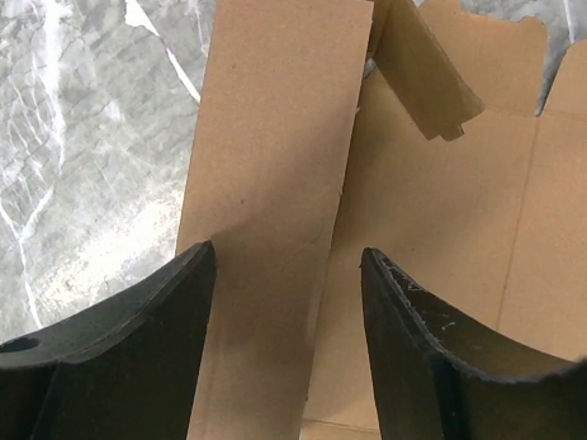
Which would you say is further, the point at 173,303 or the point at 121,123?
the point at 121,123

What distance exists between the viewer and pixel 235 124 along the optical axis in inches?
5.91

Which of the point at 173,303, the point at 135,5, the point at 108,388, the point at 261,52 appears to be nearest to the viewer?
the point at 108,388

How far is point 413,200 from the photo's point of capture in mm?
247

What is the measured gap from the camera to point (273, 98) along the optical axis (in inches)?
5.88

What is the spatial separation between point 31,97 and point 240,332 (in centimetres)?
16.7

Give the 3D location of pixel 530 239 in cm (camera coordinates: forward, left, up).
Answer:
(25.0, -12.1, -1.0)

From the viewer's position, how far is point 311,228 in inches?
6.02

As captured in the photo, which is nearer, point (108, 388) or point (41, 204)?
point (108, 388)

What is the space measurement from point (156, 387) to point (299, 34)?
0.105 m

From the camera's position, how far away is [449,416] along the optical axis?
6.1cm

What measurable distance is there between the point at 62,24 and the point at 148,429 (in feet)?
0.693

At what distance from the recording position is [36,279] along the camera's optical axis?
24.5cm

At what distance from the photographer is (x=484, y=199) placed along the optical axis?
9.77 inches

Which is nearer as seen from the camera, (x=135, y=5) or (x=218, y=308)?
(x=218, y=308)

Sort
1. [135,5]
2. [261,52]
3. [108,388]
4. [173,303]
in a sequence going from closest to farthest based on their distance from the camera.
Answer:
[108,388]
[173,303]
[261,52]
[135,5]

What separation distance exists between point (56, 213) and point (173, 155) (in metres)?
0.063

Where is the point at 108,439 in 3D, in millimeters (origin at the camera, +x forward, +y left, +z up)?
(76, 28, -33)

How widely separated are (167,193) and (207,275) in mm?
112

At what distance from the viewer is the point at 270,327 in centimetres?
15.5

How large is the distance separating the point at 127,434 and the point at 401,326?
0.050 meters

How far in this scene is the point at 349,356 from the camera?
25.2 cm

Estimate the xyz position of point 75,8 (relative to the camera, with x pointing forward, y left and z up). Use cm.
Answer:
(23.6, 10.5, 10.2)
